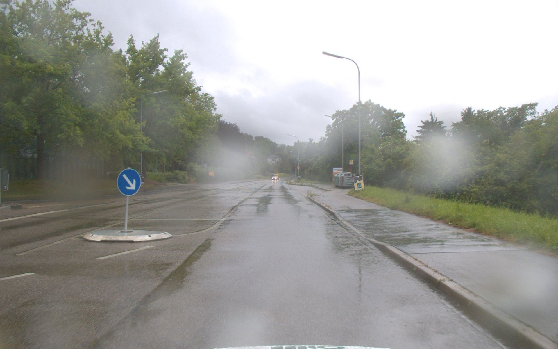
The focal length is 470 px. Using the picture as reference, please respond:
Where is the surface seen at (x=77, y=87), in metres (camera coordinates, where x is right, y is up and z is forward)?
(-15.87, 6.22, 36.20)

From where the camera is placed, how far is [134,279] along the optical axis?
6703 mm

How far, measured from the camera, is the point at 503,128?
66.2 metres

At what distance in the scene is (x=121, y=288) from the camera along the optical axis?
617 cm

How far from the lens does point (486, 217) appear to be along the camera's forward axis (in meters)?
11.4

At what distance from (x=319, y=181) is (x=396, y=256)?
68.1 metres

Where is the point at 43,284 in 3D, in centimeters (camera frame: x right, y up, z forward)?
(-318, -143, 622)

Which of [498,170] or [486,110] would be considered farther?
[486,110]

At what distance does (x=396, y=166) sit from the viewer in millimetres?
44817

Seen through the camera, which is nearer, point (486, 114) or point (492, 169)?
point (492, 169)

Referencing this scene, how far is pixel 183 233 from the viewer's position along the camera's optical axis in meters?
11.2

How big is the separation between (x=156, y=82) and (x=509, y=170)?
119 ft

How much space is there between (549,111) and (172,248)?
91.4ft

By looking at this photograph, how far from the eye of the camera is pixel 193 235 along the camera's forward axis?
1091cm

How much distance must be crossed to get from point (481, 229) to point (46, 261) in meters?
9.03

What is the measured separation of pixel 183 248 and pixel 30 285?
4671 mm

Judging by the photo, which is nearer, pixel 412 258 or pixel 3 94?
pixel 412 258

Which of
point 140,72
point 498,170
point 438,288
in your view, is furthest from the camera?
point 140,72

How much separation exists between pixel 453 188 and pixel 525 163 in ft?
13.9

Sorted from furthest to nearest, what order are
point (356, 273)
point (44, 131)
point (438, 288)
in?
point (44, 131)
point (356, 273)
point (438, 288)

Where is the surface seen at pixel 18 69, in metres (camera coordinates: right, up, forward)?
(-16.51, 6.05, 29.24)

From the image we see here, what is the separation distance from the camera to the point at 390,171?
4568cm

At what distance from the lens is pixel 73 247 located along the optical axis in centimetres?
946
